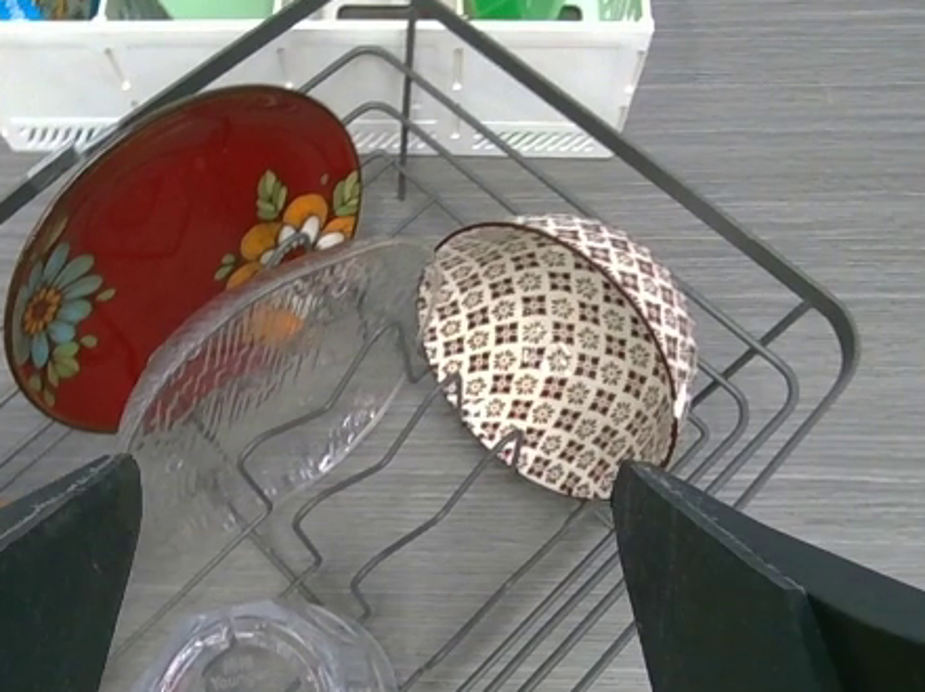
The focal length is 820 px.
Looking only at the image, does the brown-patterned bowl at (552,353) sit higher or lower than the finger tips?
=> higher
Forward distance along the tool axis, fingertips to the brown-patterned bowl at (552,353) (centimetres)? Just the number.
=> 15.3
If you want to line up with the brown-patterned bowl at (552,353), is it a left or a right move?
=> right
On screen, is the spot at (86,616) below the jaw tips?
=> yes
